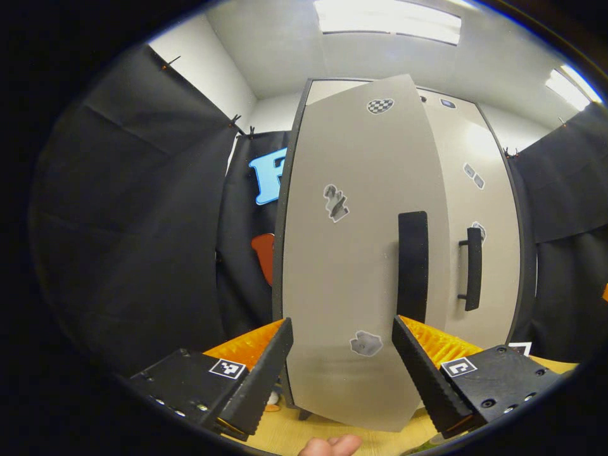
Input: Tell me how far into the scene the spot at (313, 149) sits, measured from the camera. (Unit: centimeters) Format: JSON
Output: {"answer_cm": 35.3}
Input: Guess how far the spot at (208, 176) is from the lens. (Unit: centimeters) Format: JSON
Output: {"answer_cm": 74.2}
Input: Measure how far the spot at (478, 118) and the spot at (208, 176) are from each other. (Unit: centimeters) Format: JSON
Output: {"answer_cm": 94.4}
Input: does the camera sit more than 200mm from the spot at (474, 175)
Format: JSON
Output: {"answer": true}
